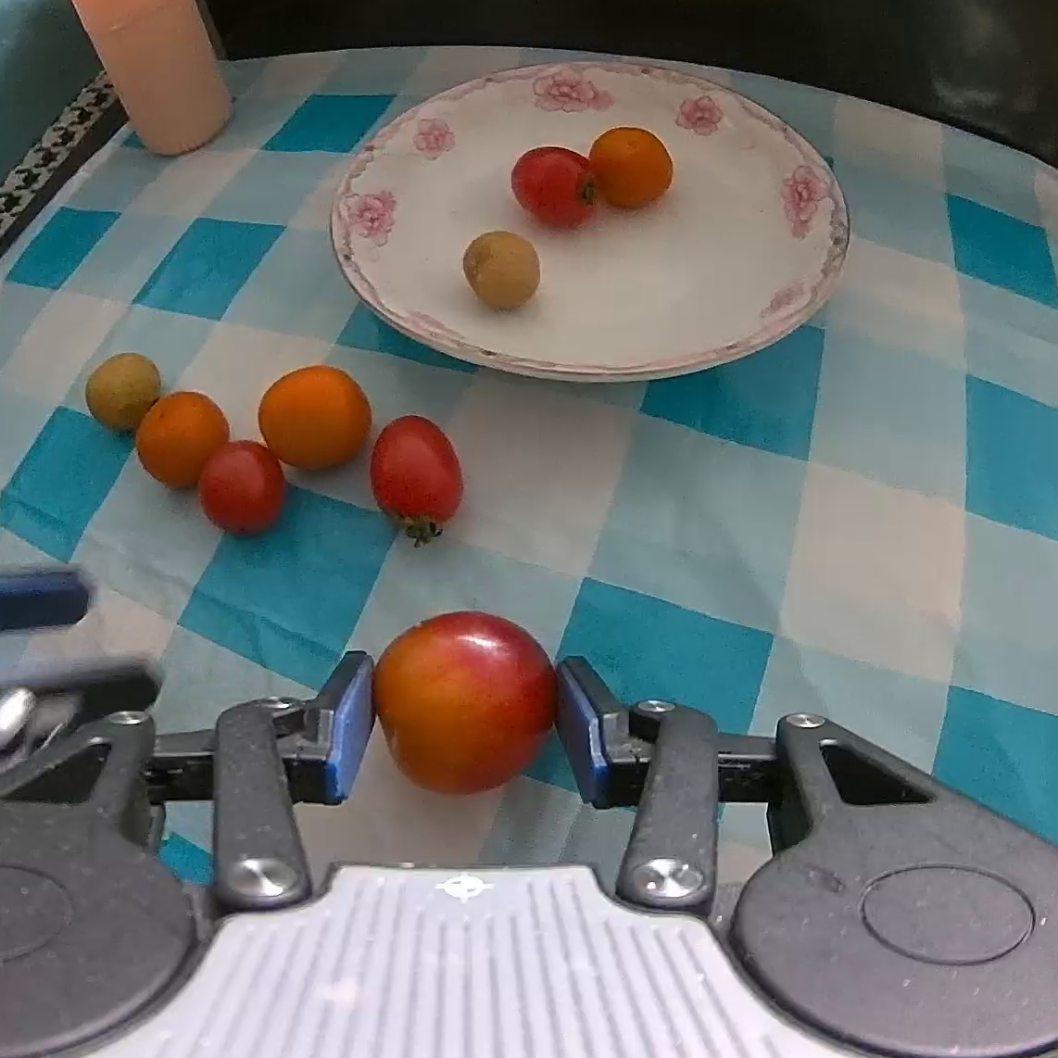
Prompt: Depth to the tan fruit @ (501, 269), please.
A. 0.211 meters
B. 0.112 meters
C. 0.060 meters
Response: A

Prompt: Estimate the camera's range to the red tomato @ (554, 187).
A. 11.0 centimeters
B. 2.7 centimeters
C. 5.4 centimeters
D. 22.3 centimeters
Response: D

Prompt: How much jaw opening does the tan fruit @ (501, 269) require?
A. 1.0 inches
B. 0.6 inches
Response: A

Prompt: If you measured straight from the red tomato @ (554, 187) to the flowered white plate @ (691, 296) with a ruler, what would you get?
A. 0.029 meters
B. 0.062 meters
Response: B

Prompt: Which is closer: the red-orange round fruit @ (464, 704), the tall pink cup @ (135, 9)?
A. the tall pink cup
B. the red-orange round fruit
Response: B

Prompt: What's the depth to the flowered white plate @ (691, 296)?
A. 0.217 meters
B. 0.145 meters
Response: A

